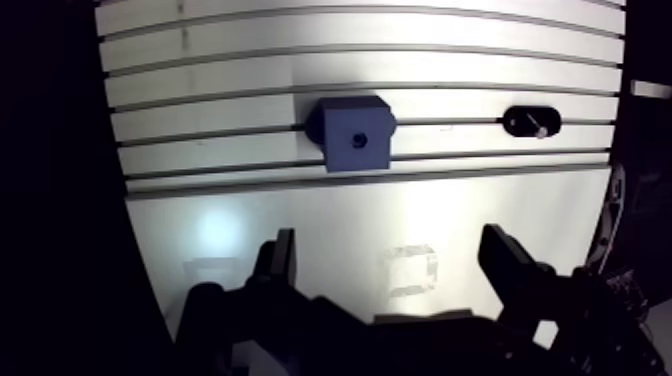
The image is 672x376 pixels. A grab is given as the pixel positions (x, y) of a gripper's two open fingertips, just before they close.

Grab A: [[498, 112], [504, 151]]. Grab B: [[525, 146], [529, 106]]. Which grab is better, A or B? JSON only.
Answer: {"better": "B", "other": "misses"}

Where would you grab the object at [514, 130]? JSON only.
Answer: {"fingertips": [[536, 148], [539, 100]]}

